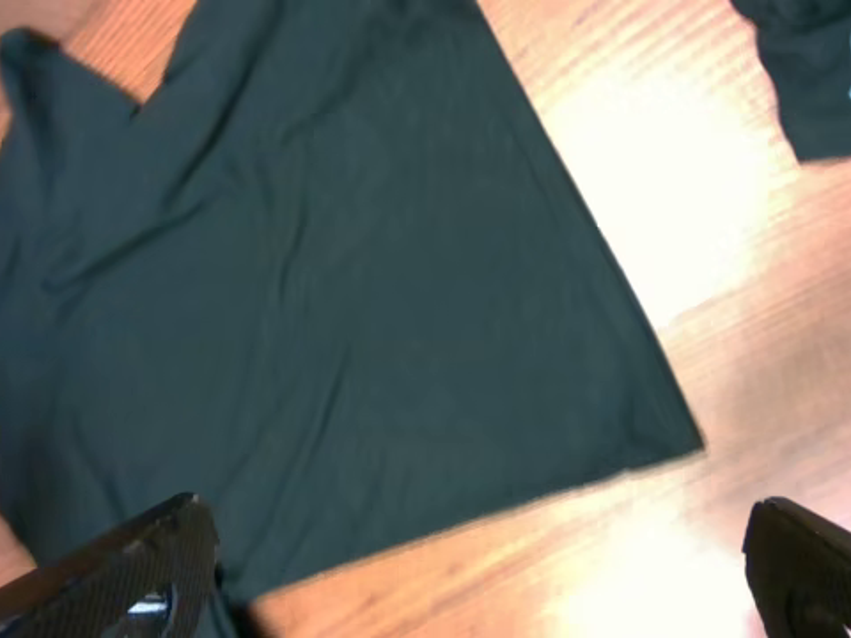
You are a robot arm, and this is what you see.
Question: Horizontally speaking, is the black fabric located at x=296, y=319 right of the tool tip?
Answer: Nope

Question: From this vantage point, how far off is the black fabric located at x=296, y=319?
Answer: 0.432 metres

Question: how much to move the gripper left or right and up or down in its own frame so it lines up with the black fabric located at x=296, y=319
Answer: 0.139 metres left; 0.111 metres down

